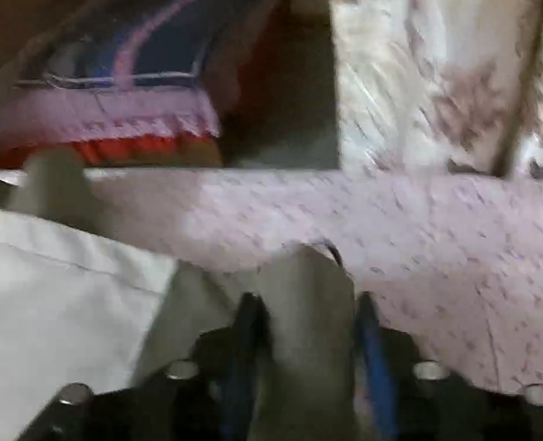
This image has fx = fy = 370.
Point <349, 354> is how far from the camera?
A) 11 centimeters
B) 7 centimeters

A

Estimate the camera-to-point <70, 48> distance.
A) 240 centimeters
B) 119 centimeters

B

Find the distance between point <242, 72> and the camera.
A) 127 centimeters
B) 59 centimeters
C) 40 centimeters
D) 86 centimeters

A

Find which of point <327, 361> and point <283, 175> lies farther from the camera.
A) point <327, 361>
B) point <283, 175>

B

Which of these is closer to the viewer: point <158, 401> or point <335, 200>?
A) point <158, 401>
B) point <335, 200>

A

